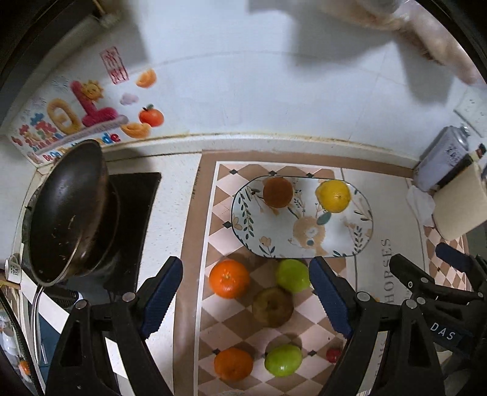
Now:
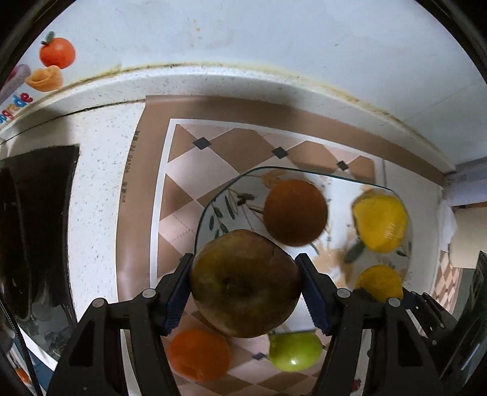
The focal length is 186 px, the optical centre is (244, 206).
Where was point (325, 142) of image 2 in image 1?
[297, 165]
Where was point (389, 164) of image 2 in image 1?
[347, 170]
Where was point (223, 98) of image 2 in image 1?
[242, 150]
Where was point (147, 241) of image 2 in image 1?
[205, 217]
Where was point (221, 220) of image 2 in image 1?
[243, 200]
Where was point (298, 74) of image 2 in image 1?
[275, 132]
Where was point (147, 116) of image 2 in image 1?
[204, 160]
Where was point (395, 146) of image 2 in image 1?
[352, 158]
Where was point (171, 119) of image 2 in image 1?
[217, 161]
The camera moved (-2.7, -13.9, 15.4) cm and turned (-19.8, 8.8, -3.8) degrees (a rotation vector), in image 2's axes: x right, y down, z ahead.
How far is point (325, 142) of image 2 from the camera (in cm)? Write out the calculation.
Same point in image 1: (297, 165)
Lens distortion: too large to triangulate
Estimated depth ≈ 19.9 cm
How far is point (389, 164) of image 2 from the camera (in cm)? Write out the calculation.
Same point in image 1: (347, 170)
Lens distortion: too large to triangulate
Estimated depth ≈ 21.3 cm
